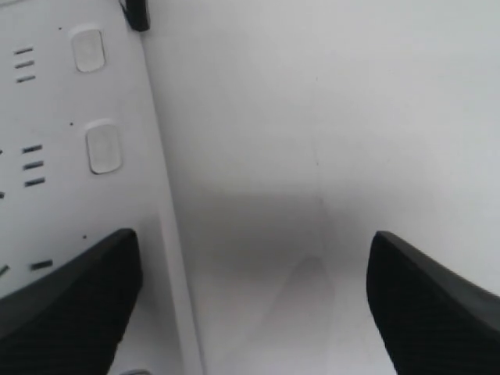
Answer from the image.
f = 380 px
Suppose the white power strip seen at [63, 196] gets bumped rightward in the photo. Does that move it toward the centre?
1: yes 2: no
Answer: 1: yes
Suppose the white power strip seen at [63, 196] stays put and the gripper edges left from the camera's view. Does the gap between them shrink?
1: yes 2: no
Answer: 1: yes
